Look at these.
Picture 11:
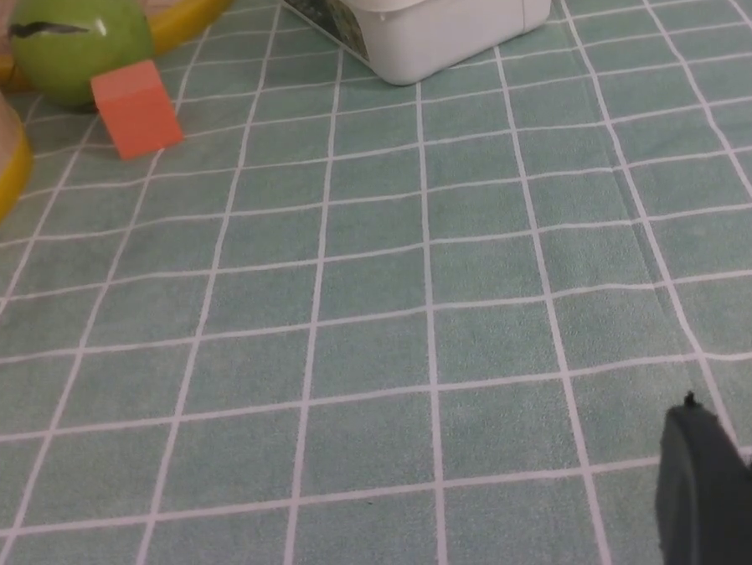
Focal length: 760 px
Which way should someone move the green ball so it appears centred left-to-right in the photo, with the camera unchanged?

right

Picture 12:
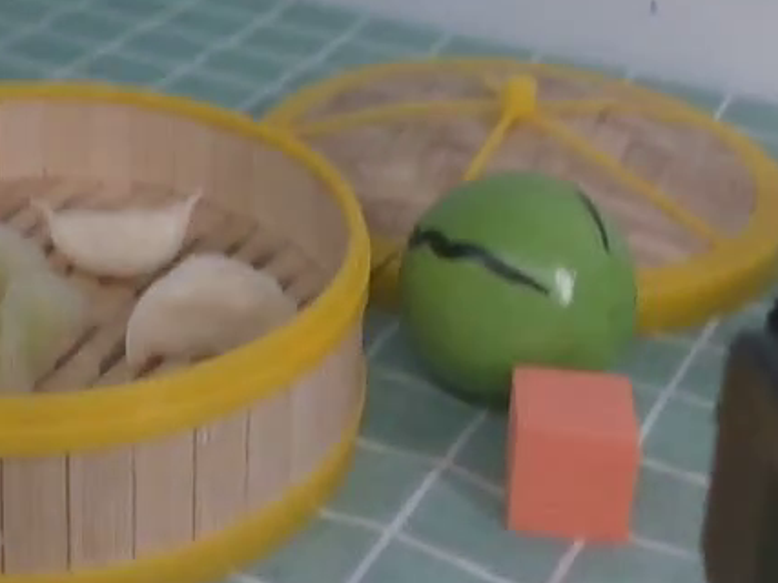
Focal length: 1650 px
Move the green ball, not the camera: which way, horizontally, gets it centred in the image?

left

